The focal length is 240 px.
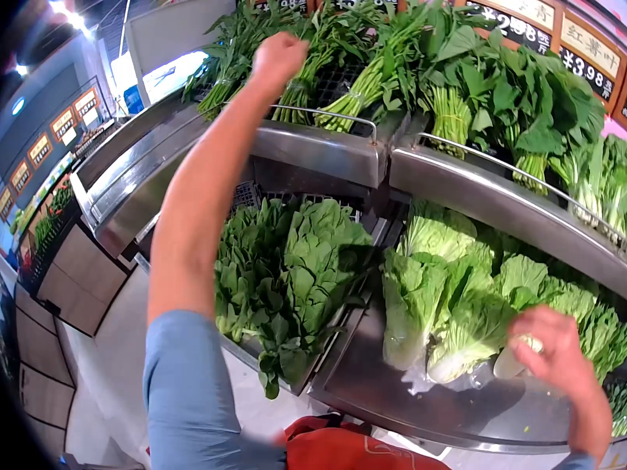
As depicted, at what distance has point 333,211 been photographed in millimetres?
589

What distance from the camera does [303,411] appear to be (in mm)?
1081

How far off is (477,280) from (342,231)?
33.9 cm

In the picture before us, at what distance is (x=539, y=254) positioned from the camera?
355 mm

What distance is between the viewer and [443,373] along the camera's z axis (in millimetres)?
406

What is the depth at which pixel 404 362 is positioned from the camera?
17.40 inches

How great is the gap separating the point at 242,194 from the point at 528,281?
2.535 feet

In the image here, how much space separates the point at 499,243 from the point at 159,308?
64.5 cm

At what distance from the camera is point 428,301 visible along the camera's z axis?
0.404 m

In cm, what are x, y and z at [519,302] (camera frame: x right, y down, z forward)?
(40.6, 13.9, 33.4)

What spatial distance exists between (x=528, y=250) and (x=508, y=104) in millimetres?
331

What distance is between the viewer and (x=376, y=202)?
72.5 cm

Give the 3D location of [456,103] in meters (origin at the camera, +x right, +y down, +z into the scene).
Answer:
(0.216, -0.210, 0.287)

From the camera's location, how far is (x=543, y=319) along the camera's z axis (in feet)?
0.489

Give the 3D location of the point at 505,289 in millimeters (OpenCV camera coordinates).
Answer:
(382, 111, 359)

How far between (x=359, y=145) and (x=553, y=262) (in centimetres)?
52.8

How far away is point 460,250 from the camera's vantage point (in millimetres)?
454

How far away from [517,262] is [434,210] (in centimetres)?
21.9
